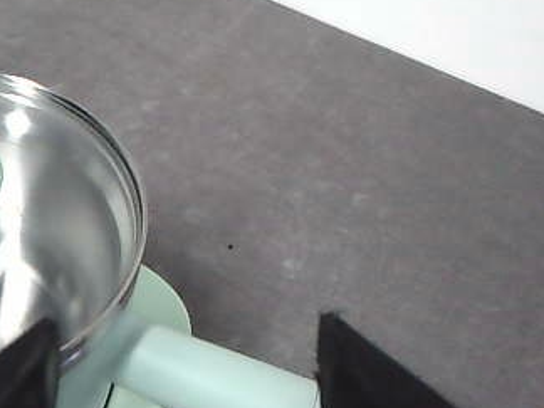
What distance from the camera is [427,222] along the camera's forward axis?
1.798 ft

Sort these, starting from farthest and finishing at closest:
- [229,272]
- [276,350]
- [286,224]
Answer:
[286,224], [229,272], [276,350]

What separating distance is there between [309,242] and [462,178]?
0.499ft

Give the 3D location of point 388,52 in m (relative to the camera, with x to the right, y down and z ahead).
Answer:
(0.105, -0.137, 0.694)

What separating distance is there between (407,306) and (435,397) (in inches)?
15.67

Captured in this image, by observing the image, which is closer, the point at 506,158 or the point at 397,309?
the point at 397,309

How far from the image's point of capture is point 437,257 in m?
0.526

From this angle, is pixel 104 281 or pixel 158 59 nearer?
pixel 104 281

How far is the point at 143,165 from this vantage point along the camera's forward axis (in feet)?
1.699

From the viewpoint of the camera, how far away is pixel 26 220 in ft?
1.003

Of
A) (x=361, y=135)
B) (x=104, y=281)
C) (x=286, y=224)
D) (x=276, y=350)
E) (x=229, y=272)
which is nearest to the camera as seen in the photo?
(x=104, y=281)

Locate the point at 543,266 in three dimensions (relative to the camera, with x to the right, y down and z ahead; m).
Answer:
(0.183, 0.041, 0.545)

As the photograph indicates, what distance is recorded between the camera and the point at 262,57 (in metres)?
0.644

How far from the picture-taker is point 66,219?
30.8 centimetres

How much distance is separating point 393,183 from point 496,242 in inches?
3.14

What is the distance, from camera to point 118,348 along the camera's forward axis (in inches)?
10.79

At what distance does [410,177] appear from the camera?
57.9 centimetres

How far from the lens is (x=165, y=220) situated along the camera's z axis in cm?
48.8

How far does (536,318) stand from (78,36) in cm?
39.7

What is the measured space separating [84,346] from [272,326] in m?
0.215

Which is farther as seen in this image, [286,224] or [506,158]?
[506,158]

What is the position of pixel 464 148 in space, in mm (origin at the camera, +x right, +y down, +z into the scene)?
(151, -45, 619)

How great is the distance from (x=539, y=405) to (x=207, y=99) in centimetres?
30.7
